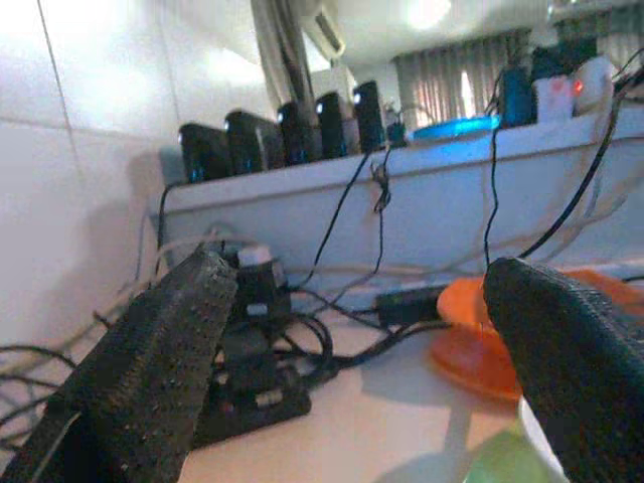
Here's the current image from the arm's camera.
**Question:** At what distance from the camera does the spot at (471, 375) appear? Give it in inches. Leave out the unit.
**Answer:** 13.7

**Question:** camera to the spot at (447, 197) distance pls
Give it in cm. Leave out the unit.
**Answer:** 54.4

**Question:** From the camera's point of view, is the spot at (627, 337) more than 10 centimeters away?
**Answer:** No.

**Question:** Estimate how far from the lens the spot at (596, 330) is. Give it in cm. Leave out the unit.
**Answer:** 6.5

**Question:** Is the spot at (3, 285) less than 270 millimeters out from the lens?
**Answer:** No.

